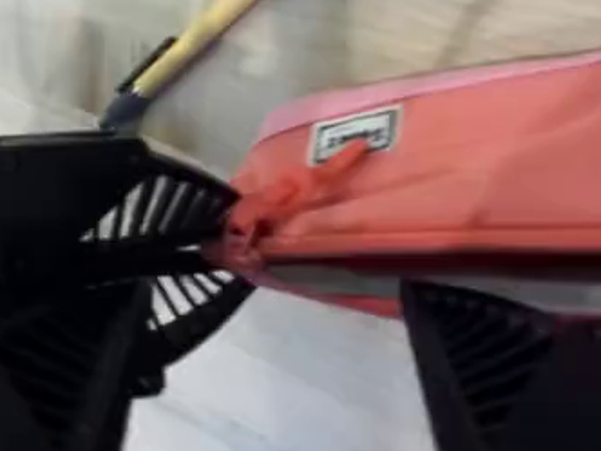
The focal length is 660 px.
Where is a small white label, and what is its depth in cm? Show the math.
Location: (373, 125)
Edges: (310, 144), (399, 126)
Span in the image = √((399 − 310)² + (144 − 126)²) = 91 px
Physical span ≈ 3.4 cm
Distance from the camera = focal length × physical span ÷ span in the image = 660 × 3.4 ÷ 91 = 24.7 cm
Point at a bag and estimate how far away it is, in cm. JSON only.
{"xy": [531, 196], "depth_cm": 19.8}
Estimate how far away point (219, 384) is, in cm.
37.2
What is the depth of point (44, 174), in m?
0.192
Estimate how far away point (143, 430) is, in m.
0.411
